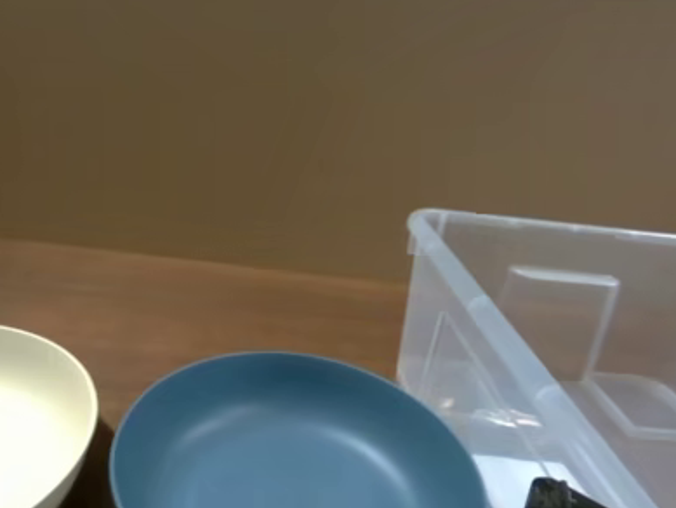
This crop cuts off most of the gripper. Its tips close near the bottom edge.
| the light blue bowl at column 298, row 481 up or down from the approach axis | Down |
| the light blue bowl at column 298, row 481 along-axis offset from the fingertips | 7.7 inches |
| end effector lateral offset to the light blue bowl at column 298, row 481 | Right 1.0 inches |
